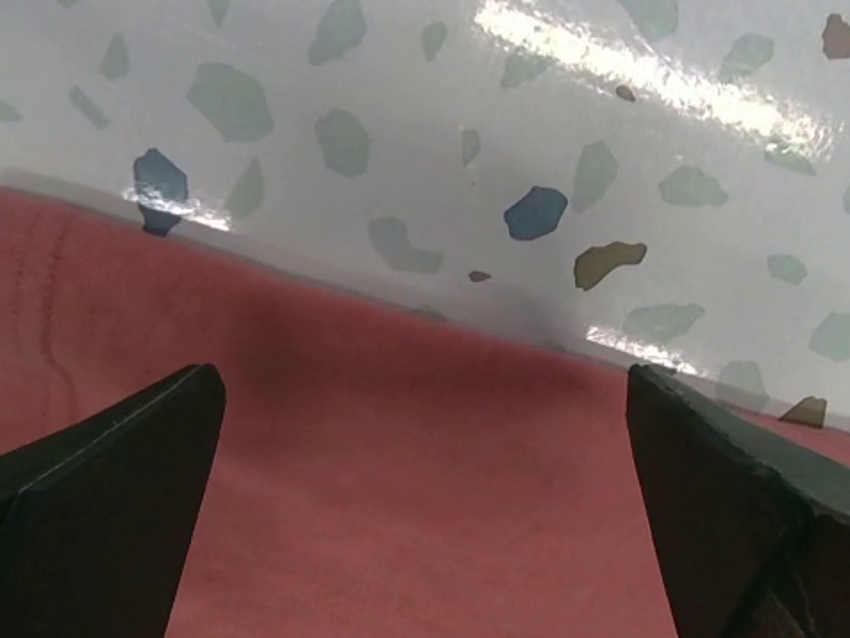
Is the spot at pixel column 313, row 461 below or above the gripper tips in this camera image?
Below

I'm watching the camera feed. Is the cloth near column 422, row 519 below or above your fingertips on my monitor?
Below

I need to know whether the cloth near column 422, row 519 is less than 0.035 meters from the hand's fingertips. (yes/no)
No

